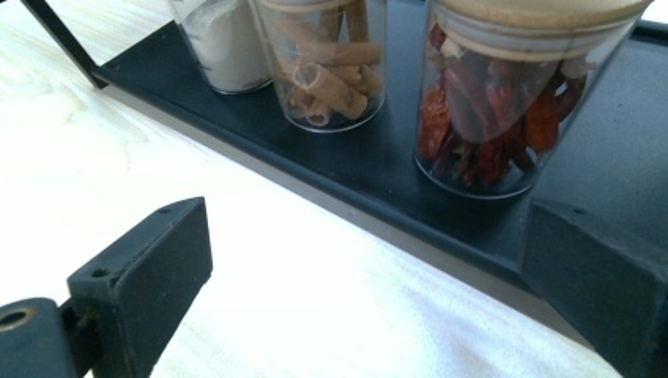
<question>What's the as-the-crow-flies distance from the spot at (624,350) to the spot at (610,322)? Use cm.</question>
<answer>The straight-line distance between the spot at (624,350) and the spot at (610,322) is 0.5 centimeters.</answer>
<question>Assess if the spot at (624,350) is at a larger distance from the camera than the spot at (244,199). Reply YES or NO.</question>
<answer>NO.</answer>
<question>The spot at (623,263) is how far from the camera? Use cm.</question>
<answer>The distance from the camera to the spot at (623,263) is 6.5 centimeters.</answer>
<question>Based on this photo, what's the distance between the spot at (623,263) and the spot at (244,199)? Use cm.</question>
<answer>The spot at (244,199) lies at a distance from the spot at (623,263) of about 15.7 centimeters.</answer>
<question>Need depth of the spot at (449,115) from the camera. Use cm.</question>
<answer>The camera sees the spot at (449,115) at a depth of 13.4 centimeters.</answer>
<question>Work out which of the spot at (289,356) and the spot at (262,131) is closer to the camera.</question>
<answer>Of the spot at (289,356) and the spot at (262,131), nearest the camera position is the spot at (289,356).</answer>
